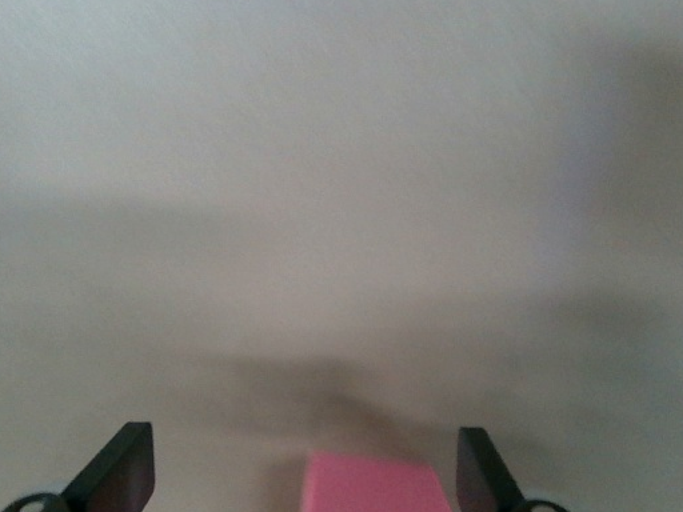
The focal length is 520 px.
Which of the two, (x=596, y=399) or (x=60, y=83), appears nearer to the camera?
(x=60, y=83)

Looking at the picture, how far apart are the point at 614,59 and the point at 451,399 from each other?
161 millimetres

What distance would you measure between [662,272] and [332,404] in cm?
15.9

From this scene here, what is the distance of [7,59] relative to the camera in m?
0.210

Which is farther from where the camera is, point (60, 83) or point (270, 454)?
point (270, 454)

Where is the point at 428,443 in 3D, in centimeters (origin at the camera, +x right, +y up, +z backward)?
(4.1, -8.8, -24.3)

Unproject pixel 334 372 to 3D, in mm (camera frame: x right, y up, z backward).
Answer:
(-3, -53, -235)

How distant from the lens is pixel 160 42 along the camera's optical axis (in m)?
0.209

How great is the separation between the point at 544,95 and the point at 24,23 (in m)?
0.214

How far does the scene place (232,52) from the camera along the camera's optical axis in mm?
209

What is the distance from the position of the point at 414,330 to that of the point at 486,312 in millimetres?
33

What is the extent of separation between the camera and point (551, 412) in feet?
0.787

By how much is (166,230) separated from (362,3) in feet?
0.407

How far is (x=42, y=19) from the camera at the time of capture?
0.207 meters

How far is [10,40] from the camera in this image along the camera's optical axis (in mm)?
208

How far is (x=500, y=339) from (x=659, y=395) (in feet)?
0.267

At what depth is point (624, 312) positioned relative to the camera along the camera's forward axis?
23.1cm

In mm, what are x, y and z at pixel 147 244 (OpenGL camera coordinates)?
(-84, 5, -224)

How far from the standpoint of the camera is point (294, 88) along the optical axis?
0.212 meters

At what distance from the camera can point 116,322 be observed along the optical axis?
0.231 metres

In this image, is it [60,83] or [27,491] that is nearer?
[60,83]
